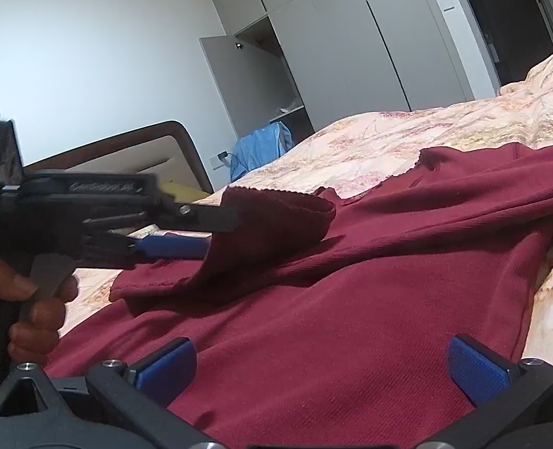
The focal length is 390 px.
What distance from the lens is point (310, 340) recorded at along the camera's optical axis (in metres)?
0.166

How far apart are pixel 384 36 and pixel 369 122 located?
1.470 m

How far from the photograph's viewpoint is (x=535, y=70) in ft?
3.865

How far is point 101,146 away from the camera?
2.002 m

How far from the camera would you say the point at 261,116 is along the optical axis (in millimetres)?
3440

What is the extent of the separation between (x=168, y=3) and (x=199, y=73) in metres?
0.713

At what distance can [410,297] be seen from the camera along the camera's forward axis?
0.165 m

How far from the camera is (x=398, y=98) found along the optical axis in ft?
9.037

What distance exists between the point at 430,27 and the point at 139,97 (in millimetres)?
2124

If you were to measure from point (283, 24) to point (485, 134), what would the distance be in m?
2.998

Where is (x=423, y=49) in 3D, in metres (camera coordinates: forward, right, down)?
(2.527, 1.044, -1.310)

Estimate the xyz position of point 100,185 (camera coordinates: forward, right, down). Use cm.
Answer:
(19.8, -9.7, -2.2)

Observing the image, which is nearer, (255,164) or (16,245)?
(16,245)

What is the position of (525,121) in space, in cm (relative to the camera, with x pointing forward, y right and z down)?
(46.2, 34.9, -15.5)

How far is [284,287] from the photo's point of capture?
9.92 inches

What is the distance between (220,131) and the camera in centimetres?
304.4

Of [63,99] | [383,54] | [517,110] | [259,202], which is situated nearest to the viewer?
[259,202]

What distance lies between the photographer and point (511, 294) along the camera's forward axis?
0.436 feet

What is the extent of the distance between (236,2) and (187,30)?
0.590 meters

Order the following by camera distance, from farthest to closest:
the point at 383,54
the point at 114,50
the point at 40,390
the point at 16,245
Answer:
1. the point at 383,54
2. the point at 114,50
3. the point at 16,245
4. the point at 40,390

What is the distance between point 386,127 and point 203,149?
171.9 cm

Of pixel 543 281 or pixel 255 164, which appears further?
pixel 255 164

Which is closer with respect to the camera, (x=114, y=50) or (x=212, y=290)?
(x=212, y=290)
